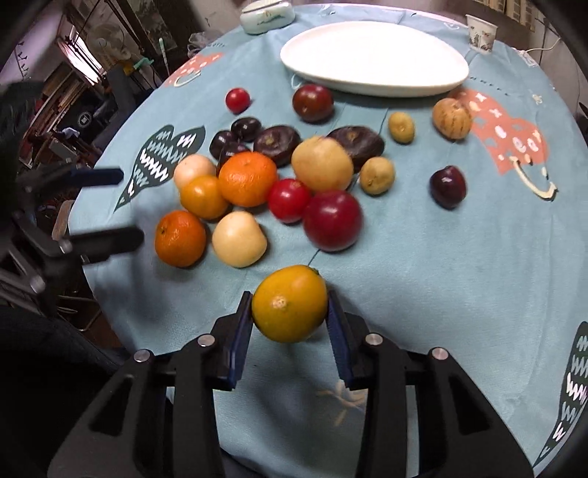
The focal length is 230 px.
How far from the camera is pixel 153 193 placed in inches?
8.93

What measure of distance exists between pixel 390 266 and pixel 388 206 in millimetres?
46

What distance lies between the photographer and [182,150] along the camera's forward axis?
240mm

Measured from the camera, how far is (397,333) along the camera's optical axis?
12.4 centimetres

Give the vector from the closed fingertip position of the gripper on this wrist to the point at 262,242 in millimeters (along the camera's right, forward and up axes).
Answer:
(-21, 24, 35)

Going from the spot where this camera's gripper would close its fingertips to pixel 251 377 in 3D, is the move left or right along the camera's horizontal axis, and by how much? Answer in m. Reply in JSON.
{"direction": "left", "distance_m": 0.028}

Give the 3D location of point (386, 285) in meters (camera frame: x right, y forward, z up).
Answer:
(0.062, 0.137, -0.030)

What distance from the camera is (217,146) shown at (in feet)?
0.654

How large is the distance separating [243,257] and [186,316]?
0.242 feet

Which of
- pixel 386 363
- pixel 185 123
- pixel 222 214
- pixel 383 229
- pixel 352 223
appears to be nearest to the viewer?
pixel 386 363

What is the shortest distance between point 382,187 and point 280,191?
72mm

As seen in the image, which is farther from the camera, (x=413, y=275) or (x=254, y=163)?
(x=254, y=163)

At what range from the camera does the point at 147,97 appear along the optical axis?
1818mm

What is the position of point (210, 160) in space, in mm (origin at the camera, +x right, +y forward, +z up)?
(-79, 202, 78)

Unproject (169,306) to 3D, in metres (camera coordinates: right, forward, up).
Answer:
(-0.104, 0.168, -0.057)

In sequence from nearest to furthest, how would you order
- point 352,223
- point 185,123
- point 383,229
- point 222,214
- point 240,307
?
point 240,307, point 352,223, point 383,229, point 222,214, point 185,123

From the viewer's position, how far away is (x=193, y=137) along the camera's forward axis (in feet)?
0.799

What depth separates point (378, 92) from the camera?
0.561ft

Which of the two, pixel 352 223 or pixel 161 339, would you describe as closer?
pixel 352 223

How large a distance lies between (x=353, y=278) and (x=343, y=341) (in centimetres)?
7.2

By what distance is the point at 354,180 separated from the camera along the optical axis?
17.0 cm

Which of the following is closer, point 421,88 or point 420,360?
point 420,360

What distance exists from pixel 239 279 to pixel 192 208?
6.9 centimetres

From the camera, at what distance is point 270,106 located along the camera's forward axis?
22.9 centimetres

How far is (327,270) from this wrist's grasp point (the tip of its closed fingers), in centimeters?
3.5

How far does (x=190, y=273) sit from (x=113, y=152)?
370mm

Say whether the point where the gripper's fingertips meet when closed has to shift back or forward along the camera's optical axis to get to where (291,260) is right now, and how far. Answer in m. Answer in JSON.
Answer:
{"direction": "forward", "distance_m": 0.029}
